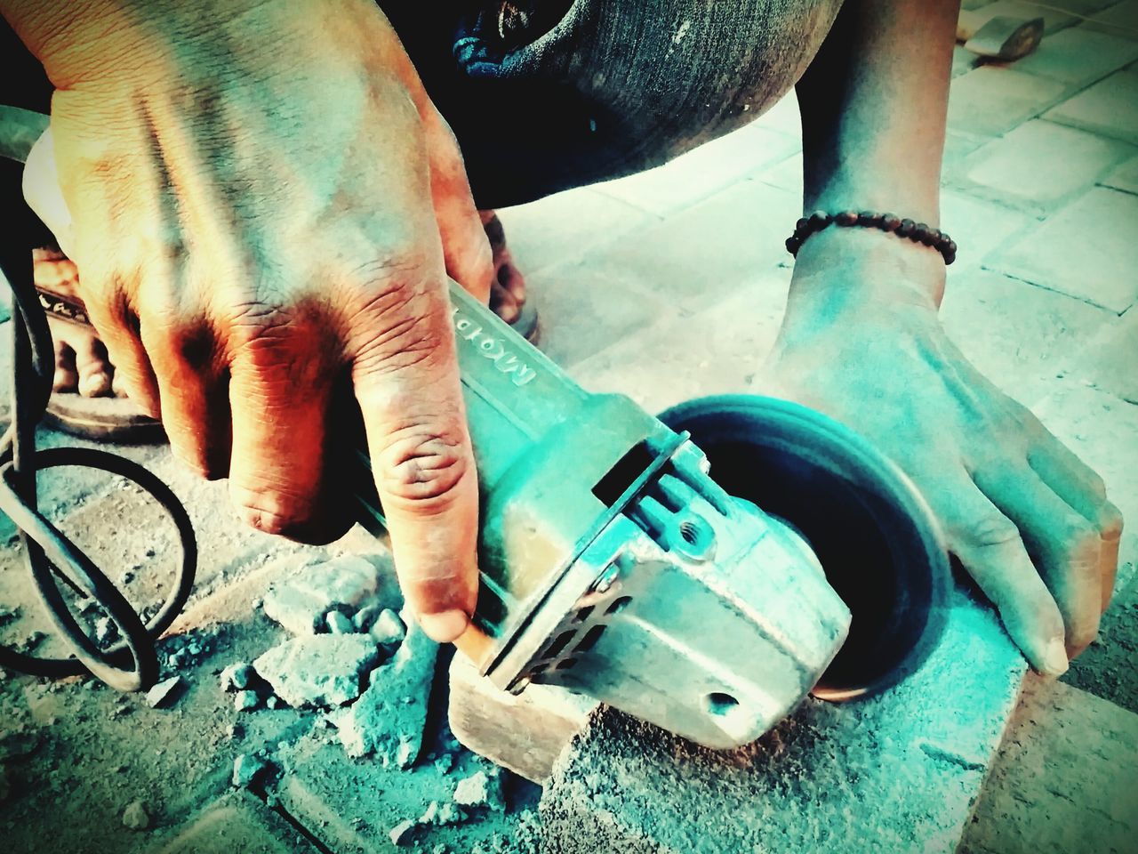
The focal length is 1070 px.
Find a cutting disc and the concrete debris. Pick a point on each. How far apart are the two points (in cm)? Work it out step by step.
Cutting disc: pixel (836, 525), depth ≈ 35.2 cm
Concrete debris: pixel (393, 704), depth ≈ 39.6 cm
Offset across the image ≈ 16.8 cm
Depth offset = 39.6 - 35.2 = 4.4 cm
Total distance = √(offset across the image² + depth offset²) = √(16.8² + 4.4²) = 17.4 cm
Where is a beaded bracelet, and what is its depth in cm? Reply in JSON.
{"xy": [873, 222], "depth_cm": 44.2}
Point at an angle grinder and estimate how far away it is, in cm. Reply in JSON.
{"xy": [682, 547], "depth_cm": 28.8}
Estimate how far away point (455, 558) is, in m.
0.284
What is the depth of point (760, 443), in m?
0.354
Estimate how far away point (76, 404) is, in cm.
50.8
